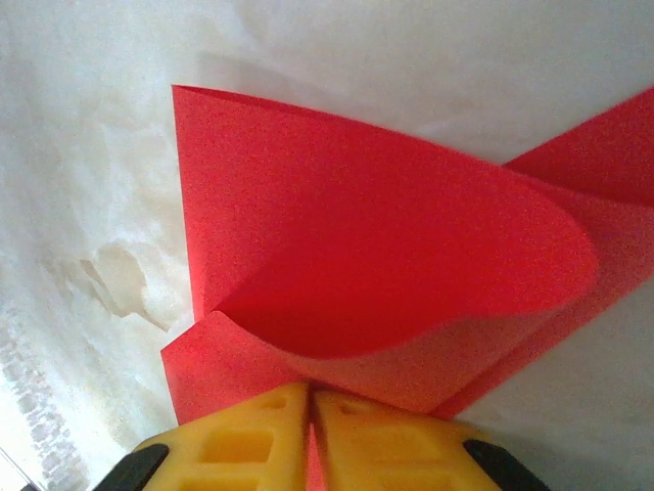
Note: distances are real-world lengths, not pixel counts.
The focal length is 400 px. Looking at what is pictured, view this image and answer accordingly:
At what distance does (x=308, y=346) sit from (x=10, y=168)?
13.7 cm

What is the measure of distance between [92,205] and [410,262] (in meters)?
0.101

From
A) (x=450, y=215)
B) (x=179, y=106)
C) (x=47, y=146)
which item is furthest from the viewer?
(x=47, y=146)

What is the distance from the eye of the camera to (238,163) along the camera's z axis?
7.7 cm

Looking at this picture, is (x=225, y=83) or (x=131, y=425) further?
(x=131, y=425)

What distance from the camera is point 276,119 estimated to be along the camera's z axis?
68 millimetres

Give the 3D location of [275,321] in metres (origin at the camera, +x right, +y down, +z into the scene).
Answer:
(-0.011, 0.015, 0.087)

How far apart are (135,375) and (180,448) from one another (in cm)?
10.0

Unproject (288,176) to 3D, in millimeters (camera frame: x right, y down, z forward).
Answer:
(-7, -13, 71)

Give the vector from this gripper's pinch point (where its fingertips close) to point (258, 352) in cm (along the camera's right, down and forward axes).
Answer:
(-1.7, -1.1, 0.0)

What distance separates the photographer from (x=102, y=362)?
0.164 metres

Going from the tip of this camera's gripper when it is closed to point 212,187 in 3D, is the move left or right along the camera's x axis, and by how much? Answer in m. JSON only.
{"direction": "left", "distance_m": 0.025}

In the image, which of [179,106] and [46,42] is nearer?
[179,106]

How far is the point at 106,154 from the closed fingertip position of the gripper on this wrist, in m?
0.085

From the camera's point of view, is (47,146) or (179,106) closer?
(179,106)

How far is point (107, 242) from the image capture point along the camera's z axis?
4.84 inches

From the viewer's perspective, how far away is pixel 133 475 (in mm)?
56

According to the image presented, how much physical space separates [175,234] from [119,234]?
0.029 metres

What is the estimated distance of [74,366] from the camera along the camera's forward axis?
0.620 ft

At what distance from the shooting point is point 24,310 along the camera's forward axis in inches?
7.98

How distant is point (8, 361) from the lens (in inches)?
10.54

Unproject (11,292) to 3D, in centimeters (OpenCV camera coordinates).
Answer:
(-16.2, 2.2, 20.4)

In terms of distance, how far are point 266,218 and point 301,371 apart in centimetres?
3.5

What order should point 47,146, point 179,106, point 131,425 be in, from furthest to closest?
point 131,425 → point 47,146 → point 179,106

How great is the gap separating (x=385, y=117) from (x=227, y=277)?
5.2 cm

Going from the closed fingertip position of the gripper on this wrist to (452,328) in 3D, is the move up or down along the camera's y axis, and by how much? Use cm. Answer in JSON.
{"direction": "up", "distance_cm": 2.3}

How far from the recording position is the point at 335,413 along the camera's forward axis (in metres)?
0.075
